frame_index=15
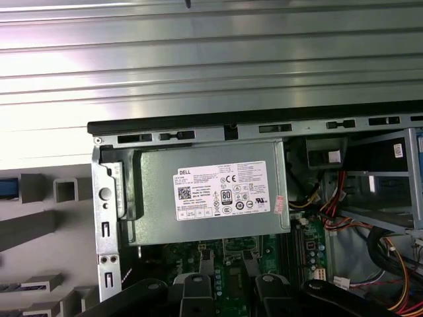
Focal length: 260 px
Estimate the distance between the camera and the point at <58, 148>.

36.9 centimeters

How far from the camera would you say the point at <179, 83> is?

37.9 centimeters

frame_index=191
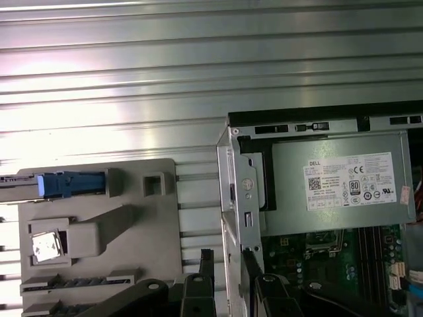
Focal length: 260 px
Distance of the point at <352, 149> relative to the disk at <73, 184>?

25.5 centimeters

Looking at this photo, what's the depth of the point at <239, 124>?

20.5 centimeters

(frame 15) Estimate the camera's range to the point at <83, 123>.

37.1 centimeters

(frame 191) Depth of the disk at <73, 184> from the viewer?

25.0 centimeters

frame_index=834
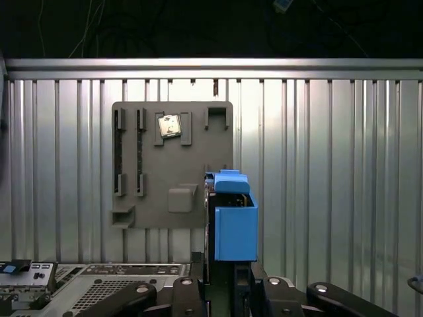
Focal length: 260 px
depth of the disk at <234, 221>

11.8 centimeters

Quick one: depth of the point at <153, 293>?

10.2 centimeters

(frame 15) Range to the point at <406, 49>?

39.5 centimeters

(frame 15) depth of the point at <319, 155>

22.3 centimeters

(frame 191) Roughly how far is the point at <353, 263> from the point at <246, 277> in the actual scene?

30.4 centimeters

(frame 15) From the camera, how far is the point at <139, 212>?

20.8 centimeters

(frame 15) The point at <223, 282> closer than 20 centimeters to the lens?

nope

